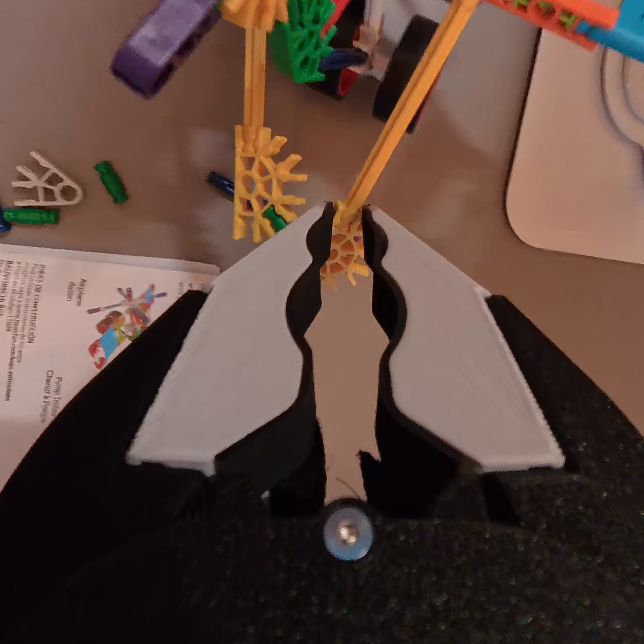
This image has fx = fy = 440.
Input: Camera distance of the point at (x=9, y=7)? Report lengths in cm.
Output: ~15.6 centimetres
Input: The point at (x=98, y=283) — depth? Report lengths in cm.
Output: ~18.8 centimetres
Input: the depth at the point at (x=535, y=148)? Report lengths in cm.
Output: ~22.4 centimetres
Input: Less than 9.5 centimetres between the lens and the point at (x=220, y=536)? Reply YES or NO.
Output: YES
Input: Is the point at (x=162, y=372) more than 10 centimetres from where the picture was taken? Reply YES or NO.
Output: NO
